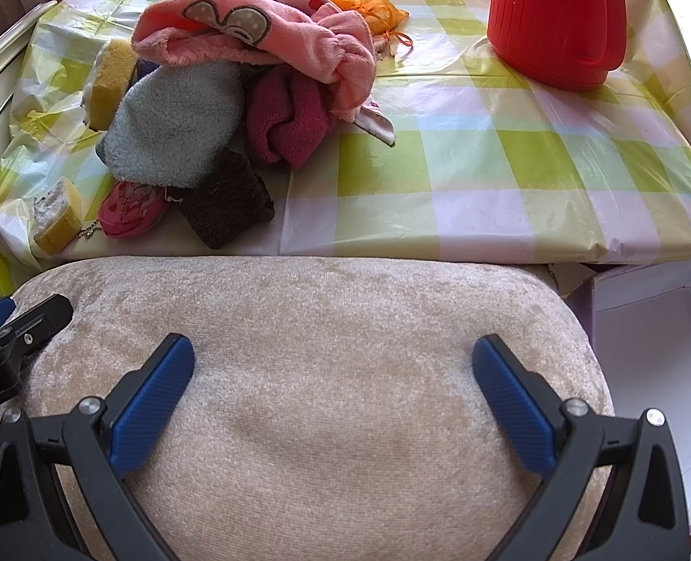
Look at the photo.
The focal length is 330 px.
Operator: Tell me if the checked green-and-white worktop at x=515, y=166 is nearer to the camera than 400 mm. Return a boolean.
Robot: true
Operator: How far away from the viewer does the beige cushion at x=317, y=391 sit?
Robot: 10.1 cm
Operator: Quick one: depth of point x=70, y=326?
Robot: 11.9 cm
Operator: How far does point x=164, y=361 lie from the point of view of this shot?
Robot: 9.0 cm
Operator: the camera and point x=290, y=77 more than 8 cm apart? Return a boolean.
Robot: true
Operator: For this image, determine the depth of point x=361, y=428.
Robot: 9.4 cm
